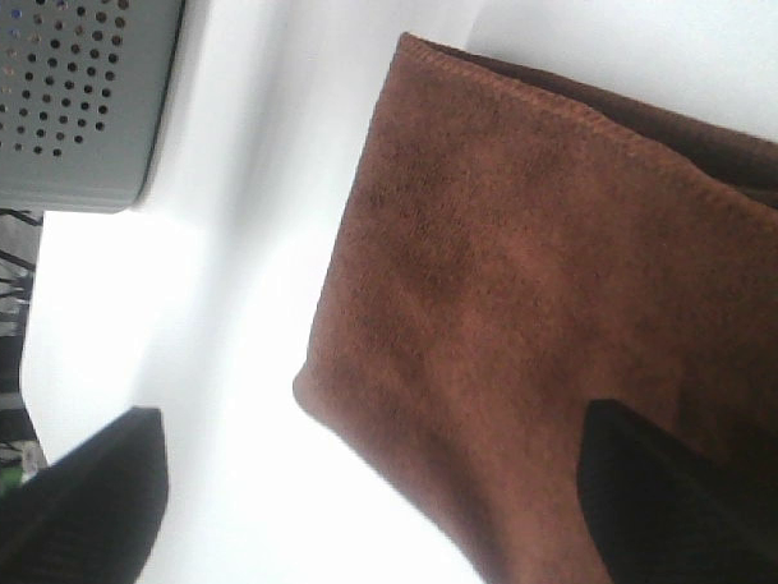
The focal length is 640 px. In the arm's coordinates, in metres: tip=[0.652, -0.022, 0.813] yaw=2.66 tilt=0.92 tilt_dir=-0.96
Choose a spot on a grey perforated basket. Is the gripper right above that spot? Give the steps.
Grey perforated basket: pixel (61, 104)
Spot straight below the gripper: (566, 408)
Error right in the image: about -0.261 m
Error up in the image: about 0.125 m
Image right, in the arm's axes = (cos(yaw), sin(yaw)) = (cos(2.66), sin(2.66)) = (-0.886, 0.463)
Image up, in the arm's axes = (-sin(yaw), cos(yaw)) = (-0.463, -0.886)
Move = error right * image right + error up * image up = -0.261 * (-0.886, 0.463) + 0.125 * (-0.463, -0.886) = (0.173, -0.232) m
Target = tip + move = (0.652, -0.022) + (0.173, -0.232) = (0.825, -0.254) m
Distance to move = sqrt(0.173^2 + (-0.232)^2) = 0.289 m
Lined up (within 0.02 m)? 0.289 >= 0.02, so no
